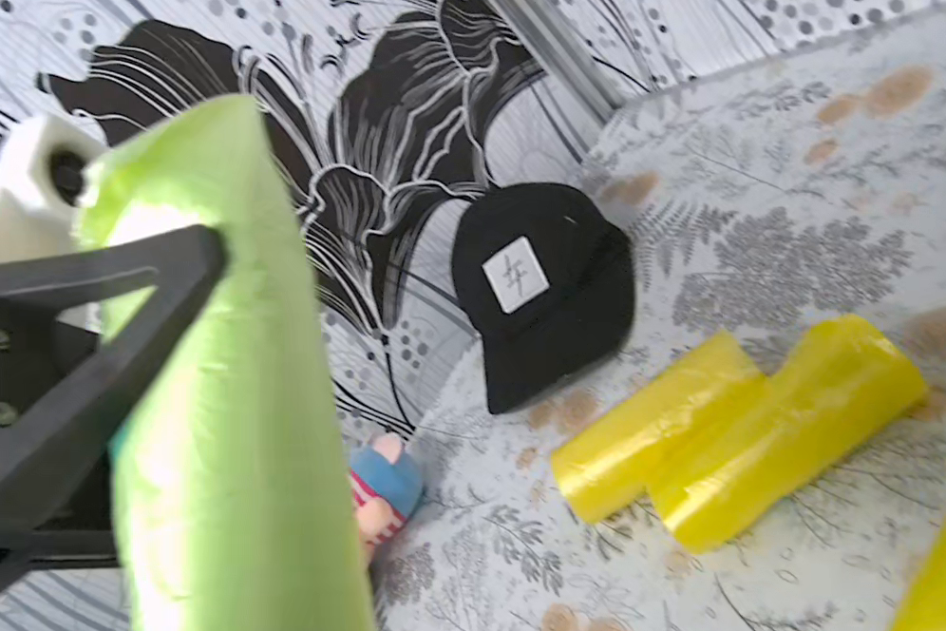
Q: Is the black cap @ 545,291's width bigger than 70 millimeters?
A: yes
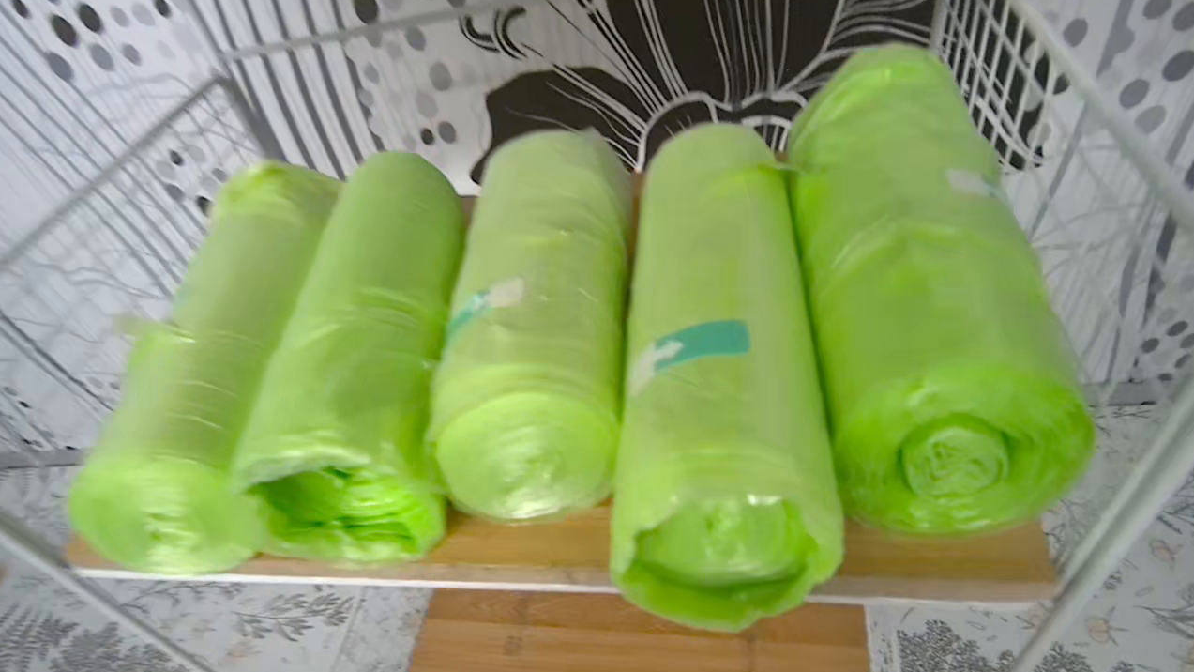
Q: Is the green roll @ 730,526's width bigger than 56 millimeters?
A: no
